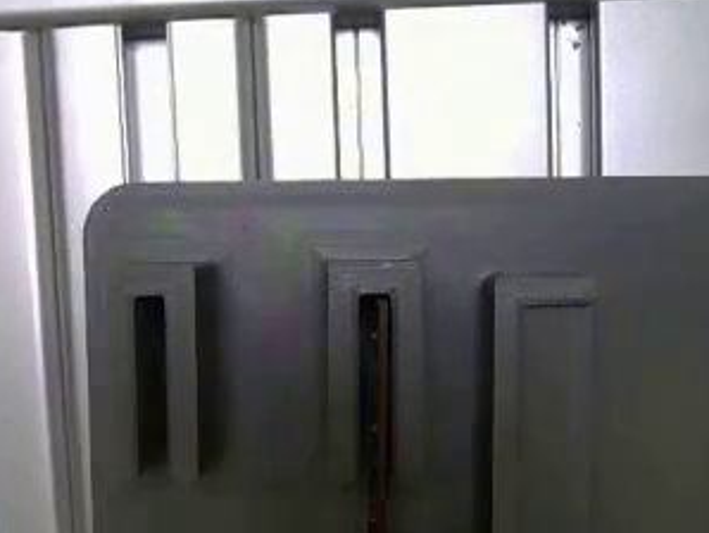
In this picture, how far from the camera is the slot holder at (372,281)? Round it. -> It's roughly 0.16 m from the lens.
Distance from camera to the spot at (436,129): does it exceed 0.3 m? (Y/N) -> N.
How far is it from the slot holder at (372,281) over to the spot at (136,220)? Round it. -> I'd say 0.04 m.
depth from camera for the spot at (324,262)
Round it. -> Looks like 0.16 m.
